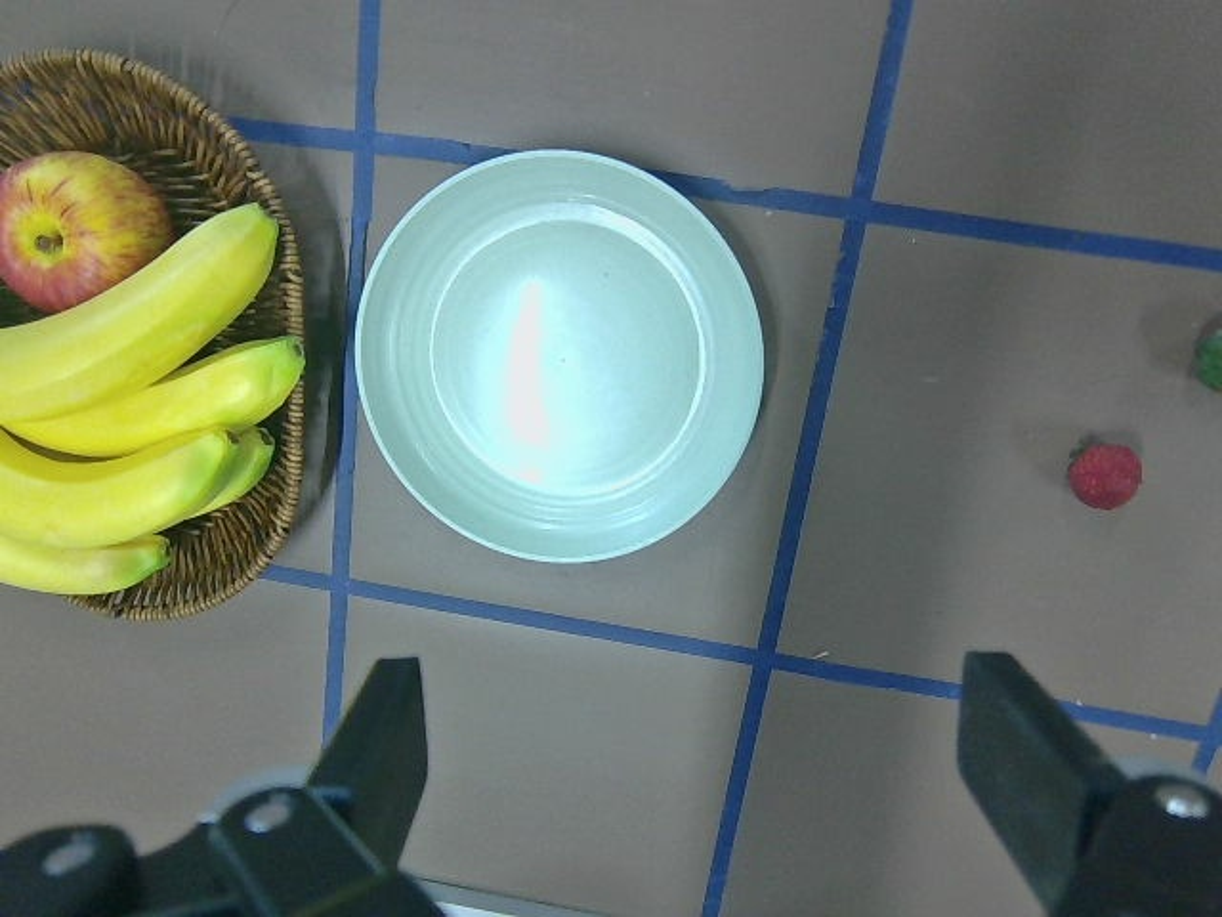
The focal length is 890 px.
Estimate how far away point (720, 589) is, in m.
0.477
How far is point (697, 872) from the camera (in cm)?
52.8
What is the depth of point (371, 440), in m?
0.474
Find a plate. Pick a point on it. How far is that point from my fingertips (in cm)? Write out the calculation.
Where the fingertips would meet: at (690, 672), depth ≈ 15.9 cm
Plate: at (562, 344), depth ≈ 44.2 cm
Ahead = object depth - fingertip depth = 44.2 - 15.9 = 28.3 cm
Right of the fingertips ≈ -4.3 cm
Down from the fingertips ≈ -9.3 cm
Distance = sqrt(ahead^2 + right^2 + down^2) = sqrt(28.3^2 + (-4.3)^2 + (-9.3)^2) = 30.1 cm
